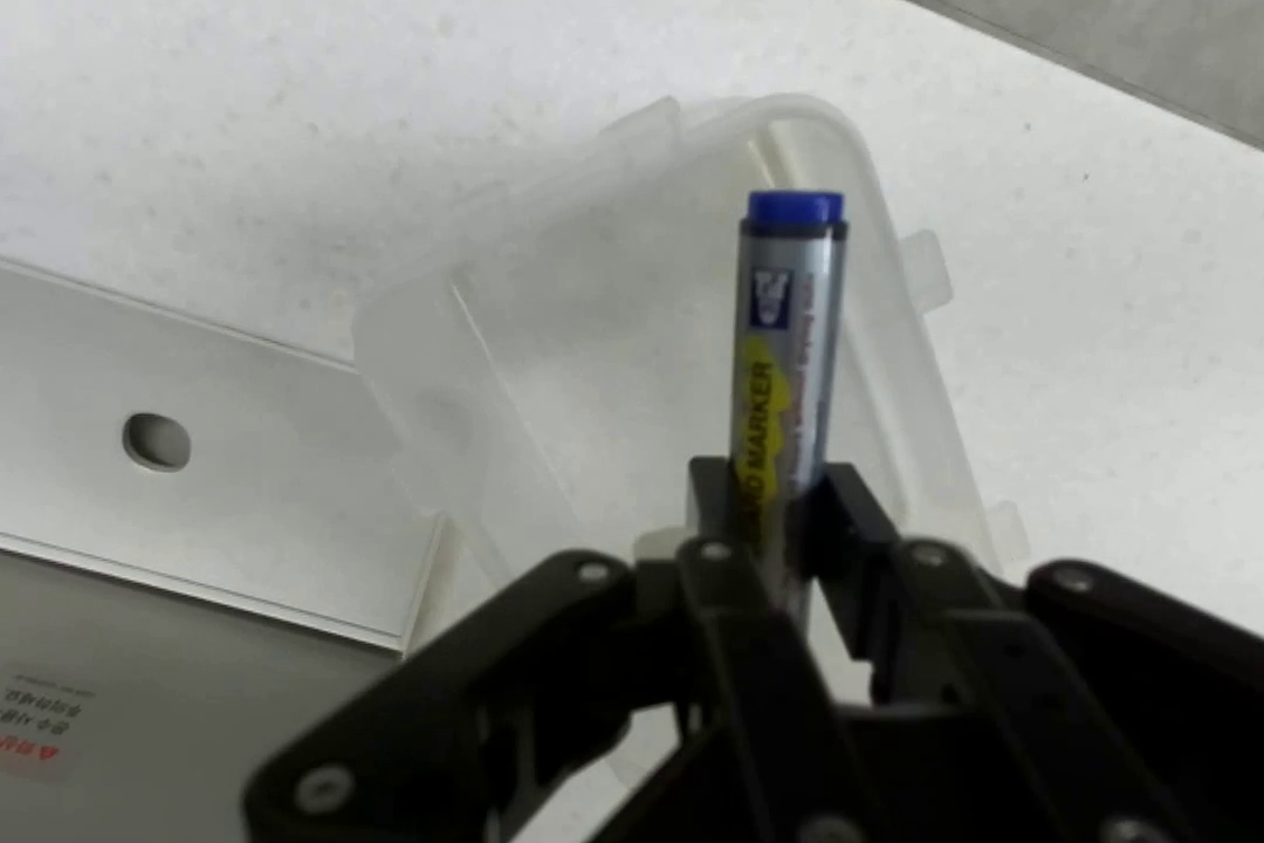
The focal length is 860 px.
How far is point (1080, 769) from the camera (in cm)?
7.7
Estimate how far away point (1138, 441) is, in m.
0.288
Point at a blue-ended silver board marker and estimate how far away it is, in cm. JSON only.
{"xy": [791, 238], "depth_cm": 14.1}
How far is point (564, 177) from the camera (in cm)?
24.8
